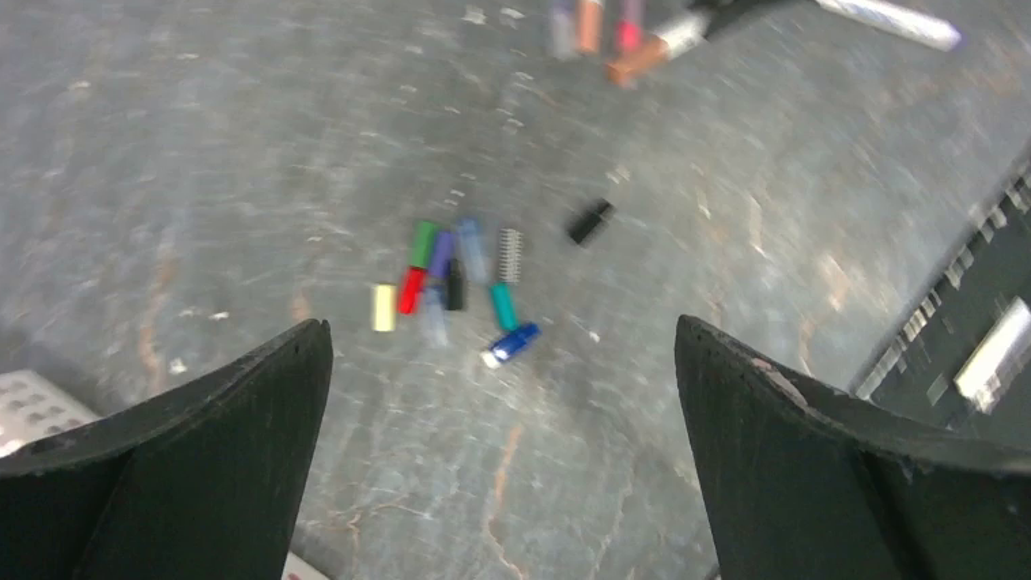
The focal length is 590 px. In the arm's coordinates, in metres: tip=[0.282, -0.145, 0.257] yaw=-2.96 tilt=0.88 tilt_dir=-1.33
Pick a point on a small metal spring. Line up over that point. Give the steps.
Small metal spring: pixel (509, 270)
Where the gripper would land: (529, 279)
Error right in the image: about -0.013 m
Error up in the image: about 0.006 m
Image right, in the arm's axes = (cos(yaw), sin(yaw)) = (cos(-2.96), sin(-2.96)) = (-0.984, -0.181)
Image up, in the arm's axes = (-sin(yaw), cos(yaw)) = (0.181, -0.984)
Move = error right * image right + error up * image up = -0.013 * (-0.984, -0.181) + 0.006 * (0.181, -0.984) = (0.014, -0.004) m
New position = tip + move = (0.282, -0.145) + (0.014, -0.004) = (0.296, -0.149) m
Length of the move = sqrt(0.014^2 + (-0.004)^2) = 0.015 m
Lined up before moving (within 0.02 m)? 0.015 < 0.02, so yes
